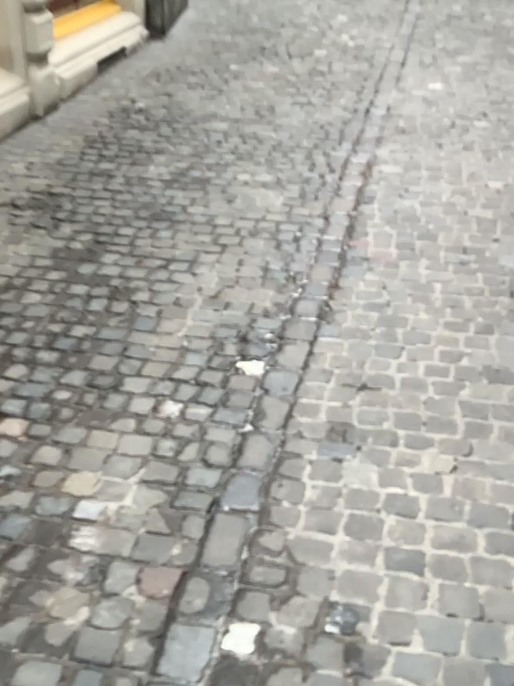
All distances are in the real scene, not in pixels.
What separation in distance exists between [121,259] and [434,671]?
89.0 inches

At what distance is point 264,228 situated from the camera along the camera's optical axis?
413 centimetres

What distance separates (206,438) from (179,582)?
59cm

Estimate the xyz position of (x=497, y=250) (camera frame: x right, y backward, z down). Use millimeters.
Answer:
(996, -3909, -385)

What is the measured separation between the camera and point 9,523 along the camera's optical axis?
243 cm

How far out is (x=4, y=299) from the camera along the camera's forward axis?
3533 millimetres

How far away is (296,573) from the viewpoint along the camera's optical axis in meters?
2.29

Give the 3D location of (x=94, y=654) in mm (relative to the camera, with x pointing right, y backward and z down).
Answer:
(-350, -2075, 663)

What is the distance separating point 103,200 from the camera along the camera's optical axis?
4371mm

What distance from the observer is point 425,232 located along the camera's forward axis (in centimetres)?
407

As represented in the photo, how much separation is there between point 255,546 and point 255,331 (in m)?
1.11

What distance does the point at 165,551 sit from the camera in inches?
93.0

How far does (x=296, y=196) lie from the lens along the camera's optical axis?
439cm

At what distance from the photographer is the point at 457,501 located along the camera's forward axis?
8.28 feet

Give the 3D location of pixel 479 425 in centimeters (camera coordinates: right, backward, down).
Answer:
(66, -282, 24)
